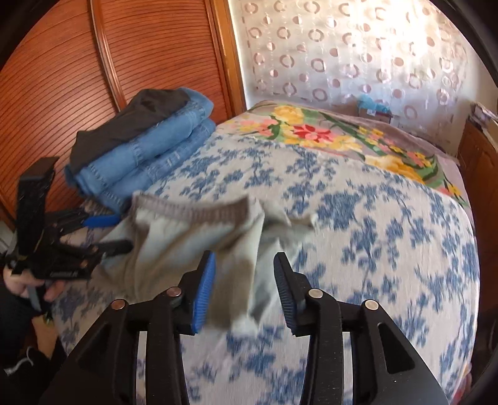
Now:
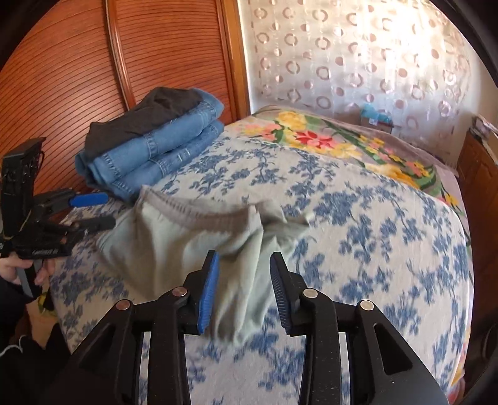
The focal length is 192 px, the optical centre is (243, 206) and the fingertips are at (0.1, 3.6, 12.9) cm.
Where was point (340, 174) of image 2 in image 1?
[340, 171]
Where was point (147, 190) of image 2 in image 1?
[138, 195]
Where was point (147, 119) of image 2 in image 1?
[132, 124]
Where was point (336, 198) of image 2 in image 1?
[337, 200]
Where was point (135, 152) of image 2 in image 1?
[121, 160]
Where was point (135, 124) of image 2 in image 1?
[121, 130]
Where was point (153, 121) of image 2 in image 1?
[138, 125]
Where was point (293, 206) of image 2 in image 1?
[291, 210]
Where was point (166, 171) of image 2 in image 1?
[155, 177]
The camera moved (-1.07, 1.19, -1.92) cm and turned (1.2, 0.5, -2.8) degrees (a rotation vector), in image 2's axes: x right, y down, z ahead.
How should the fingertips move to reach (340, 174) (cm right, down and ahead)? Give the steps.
Match in image 1: (340, 171)
Lens distortion: too large to triangulate
Depth by eye ≈ 26.9 cm
Right of the camera ≈ 15.0 cm
Down from the camera ≈ -5.0 cm
Offset = (right, down, depth) - fingertips = (15.0, -5.0, 26.9) - (0.1, 3.6, 12.9) = (14.9, -8.6, 14.0) cm
Between the fingers? no
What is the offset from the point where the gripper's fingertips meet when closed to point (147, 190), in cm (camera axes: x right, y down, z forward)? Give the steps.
Match in image 1: (138, 195)
Lens distortion: too large to triangulate
Depth by eye ≈ 21.1 cm
Right of the camera ≈ -11.7 cm
Down from the camera ≈ -2.0 cm
Offset = (right, down, depth) - fingertips = (-11.7, -2.0, 21.1) - (0.1, 3.6, 12.9) = (-11.8, -5.6, 8.2) cm
Between the fingers? no
